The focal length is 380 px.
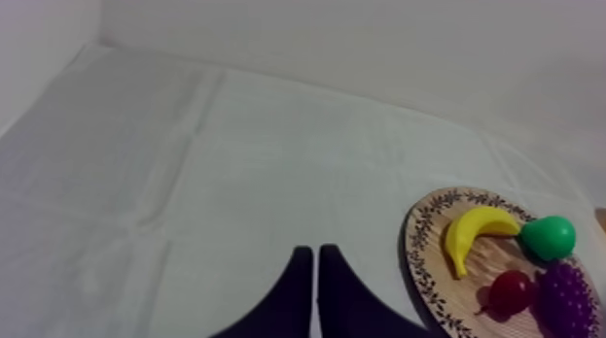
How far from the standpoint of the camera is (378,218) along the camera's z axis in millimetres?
438

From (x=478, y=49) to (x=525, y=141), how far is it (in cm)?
26.2

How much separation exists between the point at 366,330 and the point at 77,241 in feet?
1.052

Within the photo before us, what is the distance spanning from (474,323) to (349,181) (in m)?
0.237

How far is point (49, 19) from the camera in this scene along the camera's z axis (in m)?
0.439

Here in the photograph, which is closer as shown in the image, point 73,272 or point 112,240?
point 73,272

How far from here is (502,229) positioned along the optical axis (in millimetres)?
456

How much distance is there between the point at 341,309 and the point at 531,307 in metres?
0.400

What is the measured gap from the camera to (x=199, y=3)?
0.600m

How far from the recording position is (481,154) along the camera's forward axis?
64.4cm

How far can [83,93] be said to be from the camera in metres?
0.486

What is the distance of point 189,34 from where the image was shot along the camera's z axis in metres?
0.630

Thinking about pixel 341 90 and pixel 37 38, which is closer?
pixel 37 38

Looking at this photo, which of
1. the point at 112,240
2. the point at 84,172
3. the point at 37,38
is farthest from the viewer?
the point at 37,38

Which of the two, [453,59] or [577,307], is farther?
[453,59]

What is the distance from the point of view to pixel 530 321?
340mm

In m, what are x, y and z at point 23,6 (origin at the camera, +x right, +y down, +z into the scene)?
(-0.373, -0.218, 0.364)

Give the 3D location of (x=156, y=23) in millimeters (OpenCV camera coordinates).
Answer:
(-269, -266, 616)

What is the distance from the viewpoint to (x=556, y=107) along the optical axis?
71.7 centimetres

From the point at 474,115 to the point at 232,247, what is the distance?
0.592m

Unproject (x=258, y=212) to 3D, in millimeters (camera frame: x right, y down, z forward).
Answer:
(-47, 46, 397)

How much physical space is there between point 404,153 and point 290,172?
203 millimetres

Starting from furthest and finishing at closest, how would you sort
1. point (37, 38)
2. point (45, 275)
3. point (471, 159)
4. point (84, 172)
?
point (471, 159) > point (37, 38) > point (84, 172) > point (45, 275)
